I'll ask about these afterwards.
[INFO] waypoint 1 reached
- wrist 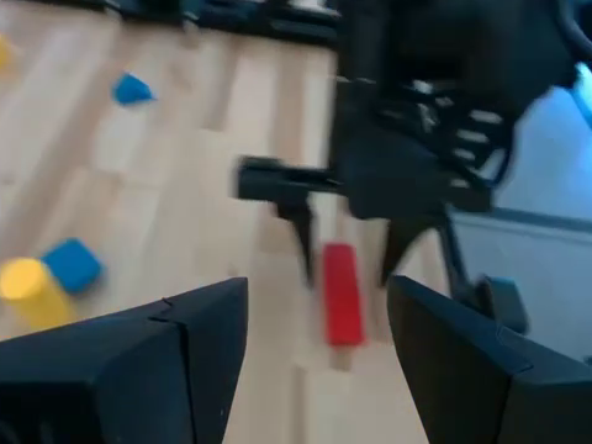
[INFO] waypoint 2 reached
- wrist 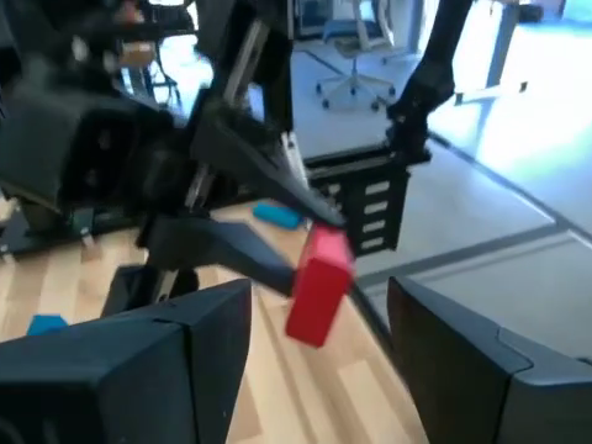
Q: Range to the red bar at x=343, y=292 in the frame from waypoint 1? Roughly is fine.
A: I'd estimate 0.35 m.
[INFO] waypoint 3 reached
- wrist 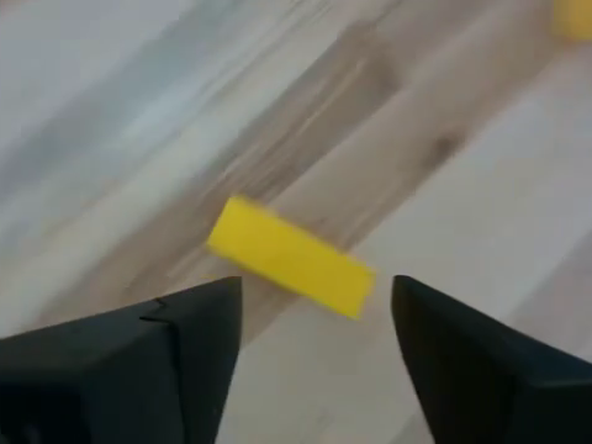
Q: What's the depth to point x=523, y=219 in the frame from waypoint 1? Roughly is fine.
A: Point x=523, y=219 in the frame from waypoint 1 sits about 1.71 m away.
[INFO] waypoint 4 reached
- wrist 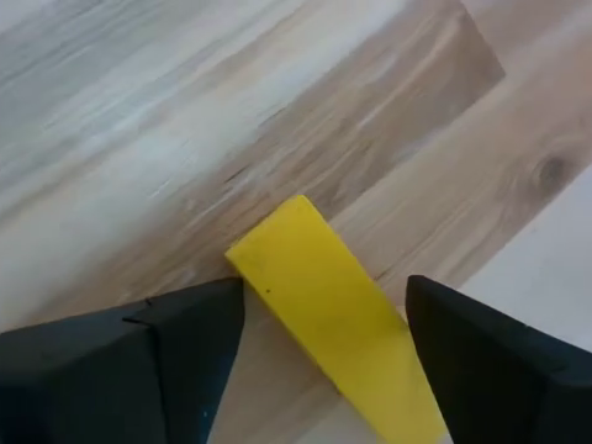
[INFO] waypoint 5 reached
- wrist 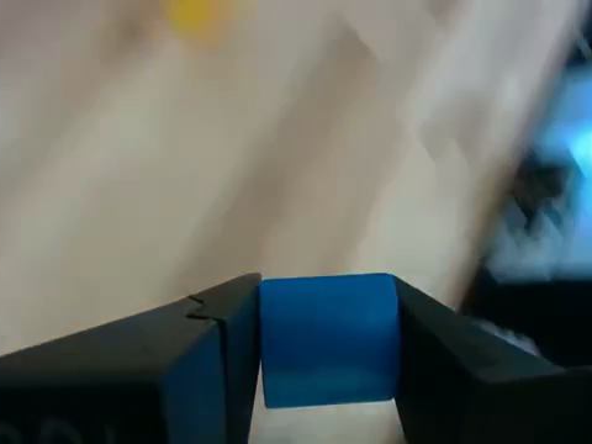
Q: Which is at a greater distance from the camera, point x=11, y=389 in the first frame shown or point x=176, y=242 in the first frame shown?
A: That would be point x=176, y=242 in the first frame shown.
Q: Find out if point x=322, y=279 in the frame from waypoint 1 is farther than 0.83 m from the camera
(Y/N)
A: N
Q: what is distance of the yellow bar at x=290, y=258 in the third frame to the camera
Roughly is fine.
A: Around 0.17 m.
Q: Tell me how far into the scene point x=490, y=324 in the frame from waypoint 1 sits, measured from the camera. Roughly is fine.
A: Looks like 0.08 m.
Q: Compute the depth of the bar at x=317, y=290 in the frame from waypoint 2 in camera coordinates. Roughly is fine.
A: 0.13 m from the camera.
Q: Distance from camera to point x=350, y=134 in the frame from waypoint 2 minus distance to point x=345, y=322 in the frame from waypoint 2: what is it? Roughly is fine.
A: 2.46 m behind.
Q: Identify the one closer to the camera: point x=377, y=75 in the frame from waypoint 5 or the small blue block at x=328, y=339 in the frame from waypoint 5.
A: The small blue block at x=328, y=339 in the frame from waypoint 5 is closest.
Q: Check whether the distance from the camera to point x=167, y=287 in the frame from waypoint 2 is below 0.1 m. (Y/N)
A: N
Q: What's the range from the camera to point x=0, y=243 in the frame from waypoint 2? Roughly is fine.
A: Estimated at 0.55 m.
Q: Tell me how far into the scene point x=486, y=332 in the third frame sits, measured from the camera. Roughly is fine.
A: Close to 0.07 m.
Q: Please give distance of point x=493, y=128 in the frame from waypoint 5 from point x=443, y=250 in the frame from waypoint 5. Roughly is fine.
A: Best guess: 0.14 m.
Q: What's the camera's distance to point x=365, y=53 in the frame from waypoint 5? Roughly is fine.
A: Around 0.32 m.
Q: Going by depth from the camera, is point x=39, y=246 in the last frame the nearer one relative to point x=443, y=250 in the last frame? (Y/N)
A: Y
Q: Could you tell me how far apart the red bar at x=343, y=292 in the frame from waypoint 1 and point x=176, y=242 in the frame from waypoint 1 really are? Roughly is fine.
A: About 0.15 m apart.
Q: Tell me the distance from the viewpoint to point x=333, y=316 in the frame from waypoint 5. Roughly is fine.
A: I'd estimate 0.09 m.
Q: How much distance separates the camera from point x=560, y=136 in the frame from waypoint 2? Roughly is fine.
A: 2.81 m or so.
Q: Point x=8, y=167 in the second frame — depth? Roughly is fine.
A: Close to 0.16 m.
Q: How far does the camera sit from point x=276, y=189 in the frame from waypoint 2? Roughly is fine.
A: Its depth is about 0.18 m.
